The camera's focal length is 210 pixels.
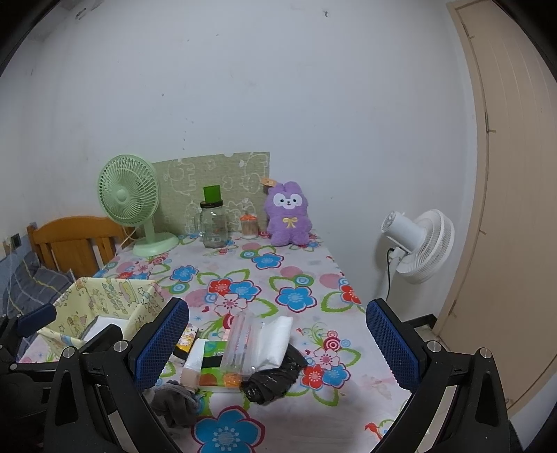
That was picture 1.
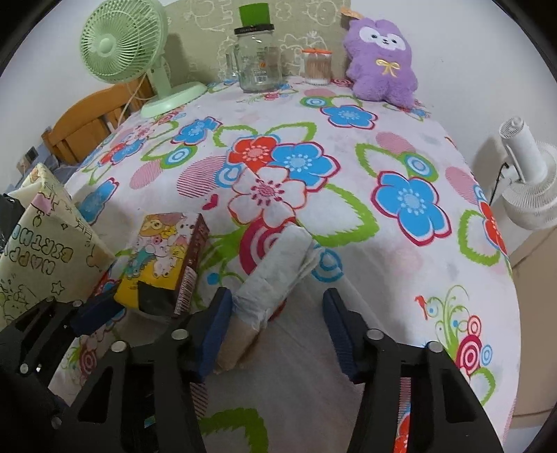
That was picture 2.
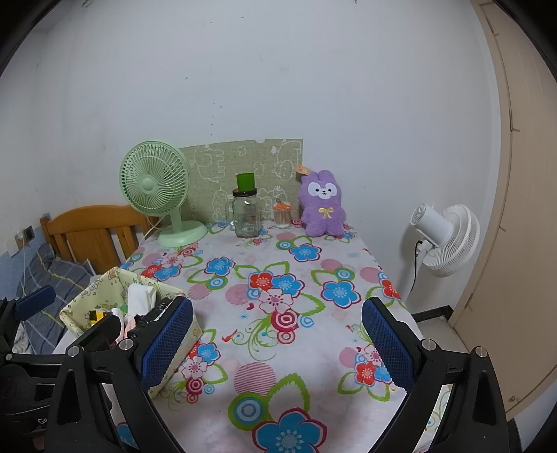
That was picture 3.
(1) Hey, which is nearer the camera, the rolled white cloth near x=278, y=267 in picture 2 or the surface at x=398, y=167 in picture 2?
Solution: the rolled white cloth near x=278, y=267 in picture 2
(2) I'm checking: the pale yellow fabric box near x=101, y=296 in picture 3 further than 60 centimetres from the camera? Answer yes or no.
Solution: no
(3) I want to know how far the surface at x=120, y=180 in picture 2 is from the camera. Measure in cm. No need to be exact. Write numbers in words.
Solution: twenty-two centimetres
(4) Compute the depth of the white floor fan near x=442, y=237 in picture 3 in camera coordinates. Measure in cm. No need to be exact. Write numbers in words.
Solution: fifty-nine centimetres
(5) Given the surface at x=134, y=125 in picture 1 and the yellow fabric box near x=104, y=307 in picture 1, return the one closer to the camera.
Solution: the yellow fabric box near x=104, y=307 in picture 1
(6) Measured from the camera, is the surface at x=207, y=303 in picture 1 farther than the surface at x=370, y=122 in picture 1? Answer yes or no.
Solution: no
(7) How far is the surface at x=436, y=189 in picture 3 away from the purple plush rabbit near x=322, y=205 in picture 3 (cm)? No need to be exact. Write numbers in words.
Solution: fifty-seven centimetres
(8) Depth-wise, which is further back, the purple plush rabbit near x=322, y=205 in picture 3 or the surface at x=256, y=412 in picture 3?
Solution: the purple plush rabbit near x=322, y=205 in picture 3
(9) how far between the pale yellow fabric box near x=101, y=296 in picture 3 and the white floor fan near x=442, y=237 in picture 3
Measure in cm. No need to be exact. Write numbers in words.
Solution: ninety-six centimetres
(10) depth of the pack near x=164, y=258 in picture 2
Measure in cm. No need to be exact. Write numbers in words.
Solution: twelve centimetres
